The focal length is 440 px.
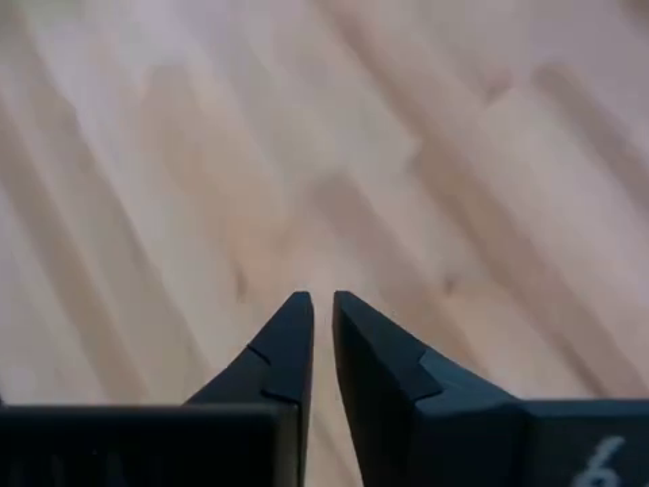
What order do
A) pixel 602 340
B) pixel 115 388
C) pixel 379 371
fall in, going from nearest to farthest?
pixel 379 371, pixel 602 340, pixel 115 388

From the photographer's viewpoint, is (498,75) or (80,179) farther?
(80,179)

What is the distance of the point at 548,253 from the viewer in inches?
9.87

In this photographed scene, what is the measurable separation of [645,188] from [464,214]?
0.093 metres

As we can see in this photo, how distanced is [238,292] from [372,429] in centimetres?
20.5

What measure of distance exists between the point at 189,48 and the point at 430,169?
184mm

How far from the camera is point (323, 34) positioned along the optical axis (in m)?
0.285

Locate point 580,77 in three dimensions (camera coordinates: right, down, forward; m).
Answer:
(0.144, -0.094, 0.258)

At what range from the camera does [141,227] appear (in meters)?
0.290

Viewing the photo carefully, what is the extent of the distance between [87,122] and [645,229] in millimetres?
357

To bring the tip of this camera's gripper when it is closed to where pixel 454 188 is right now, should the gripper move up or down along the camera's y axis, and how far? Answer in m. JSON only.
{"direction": "up", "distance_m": 0.051}

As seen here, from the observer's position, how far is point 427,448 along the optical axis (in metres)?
0.058

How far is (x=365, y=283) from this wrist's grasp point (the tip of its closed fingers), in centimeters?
15.6

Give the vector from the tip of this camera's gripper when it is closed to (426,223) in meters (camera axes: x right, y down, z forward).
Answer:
(0.056, -0.030, 0.153)

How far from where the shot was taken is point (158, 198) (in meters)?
0.290

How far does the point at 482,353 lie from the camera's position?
0.250 metres

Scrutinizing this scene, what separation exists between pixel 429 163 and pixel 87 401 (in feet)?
0.879

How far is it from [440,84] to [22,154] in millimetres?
300

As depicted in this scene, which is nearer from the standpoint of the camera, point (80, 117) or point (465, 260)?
point (465, 260)

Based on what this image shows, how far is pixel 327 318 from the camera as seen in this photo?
0.265 meters

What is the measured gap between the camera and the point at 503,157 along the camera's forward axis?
0.259 m

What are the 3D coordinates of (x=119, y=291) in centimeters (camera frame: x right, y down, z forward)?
(-13.8, 3.2, 28.7)

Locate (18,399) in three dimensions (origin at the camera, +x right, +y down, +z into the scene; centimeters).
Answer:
(-21.3, 10.9, 28.9)

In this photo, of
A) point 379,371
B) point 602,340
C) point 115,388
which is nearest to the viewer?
point 379,371

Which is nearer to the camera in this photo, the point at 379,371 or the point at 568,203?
the point at 379,371

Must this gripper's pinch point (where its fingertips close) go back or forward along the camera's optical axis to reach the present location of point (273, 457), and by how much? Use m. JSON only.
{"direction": "back", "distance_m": 0.073}

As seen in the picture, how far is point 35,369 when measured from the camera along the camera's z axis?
0.290 m
